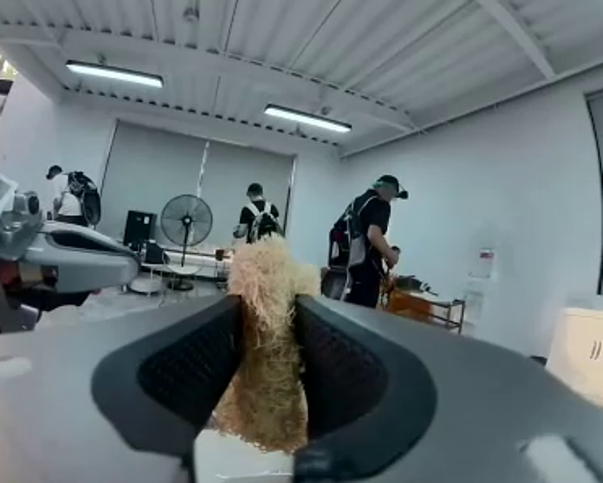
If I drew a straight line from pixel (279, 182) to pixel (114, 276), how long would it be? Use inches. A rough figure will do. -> 164 inches
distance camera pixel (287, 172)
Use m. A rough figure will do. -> 4.21 metres
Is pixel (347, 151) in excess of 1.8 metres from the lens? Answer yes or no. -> yes
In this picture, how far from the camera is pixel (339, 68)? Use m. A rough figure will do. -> 2.02 metres
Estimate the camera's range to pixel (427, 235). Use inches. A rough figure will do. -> 116 inches
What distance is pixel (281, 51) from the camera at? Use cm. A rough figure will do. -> 179 centimetres
